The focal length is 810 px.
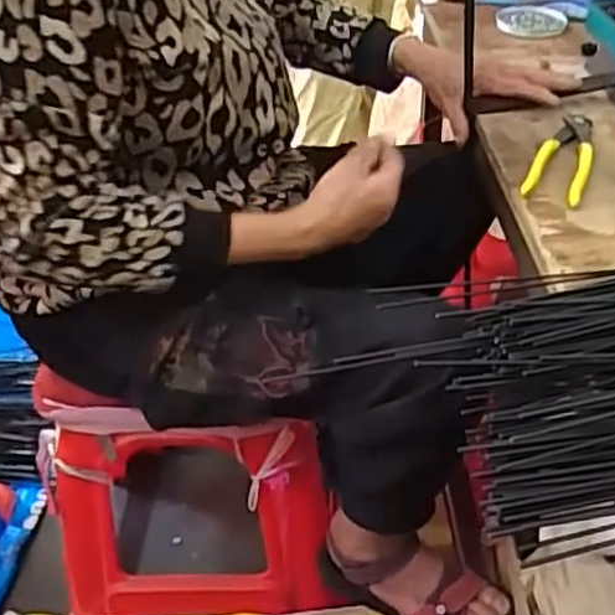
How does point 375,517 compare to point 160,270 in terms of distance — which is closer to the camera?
point 160,270

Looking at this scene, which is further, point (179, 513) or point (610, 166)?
point (179, 513)

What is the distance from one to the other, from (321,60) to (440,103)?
0.164 metres

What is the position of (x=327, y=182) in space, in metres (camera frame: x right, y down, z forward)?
(0.019, -0.113, 0.730)

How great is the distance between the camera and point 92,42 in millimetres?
633

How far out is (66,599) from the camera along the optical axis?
3.809ft

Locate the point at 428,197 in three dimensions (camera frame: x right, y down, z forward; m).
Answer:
(0.149, -0.135, 0.981)

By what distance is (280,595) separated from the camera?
1098mm

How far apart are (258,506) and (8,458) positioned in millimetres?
585

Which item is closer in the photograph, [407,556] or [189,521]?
[407,556]

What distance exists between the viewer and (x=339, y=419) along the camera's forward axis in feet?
2.451

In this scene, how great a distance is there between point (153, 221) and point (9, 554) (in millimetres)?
815

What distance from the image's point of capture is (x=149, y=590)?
1098 millimetres

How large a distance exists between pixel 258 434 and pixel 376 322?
0.292m

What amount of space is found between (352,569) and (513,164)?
525 millimetres

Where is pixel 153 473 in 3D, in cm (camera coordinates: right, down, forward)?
(-27.2, 29.3, 147.0)

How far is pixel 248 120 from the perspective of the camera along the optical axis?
2.521 feet

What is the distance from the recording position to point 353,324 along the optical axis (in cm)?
73.0

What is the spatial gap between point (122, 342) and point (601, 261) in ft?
1.446

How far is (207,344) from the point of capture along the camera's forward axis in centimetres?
76.1

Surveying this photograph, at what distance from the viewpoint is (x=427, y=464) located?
75.0cm

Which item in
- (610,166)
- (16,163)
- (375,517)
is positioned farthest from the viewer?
(375,517)

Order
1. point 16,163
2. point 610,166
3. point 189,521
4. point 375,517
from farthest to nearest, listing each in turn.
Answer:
point 189,521
point 375,517
point 610,166
point 16,163
